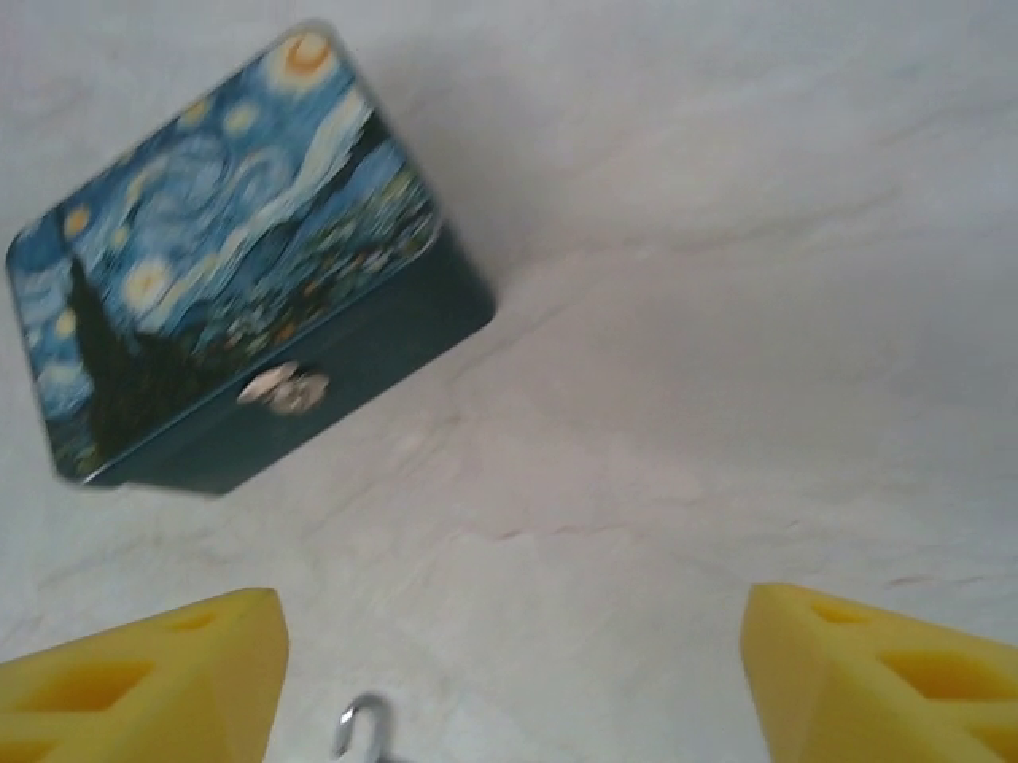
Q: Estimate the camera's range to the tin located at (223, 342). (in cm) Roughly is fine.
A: 22 cm
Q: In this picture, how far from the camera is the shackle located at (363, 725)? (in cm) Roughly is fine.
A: 25 cm
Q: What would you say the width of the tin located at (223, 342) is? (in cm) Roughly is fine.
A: 17 cm
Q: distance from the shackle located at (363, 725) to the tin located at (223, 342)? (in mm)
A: 160 mm
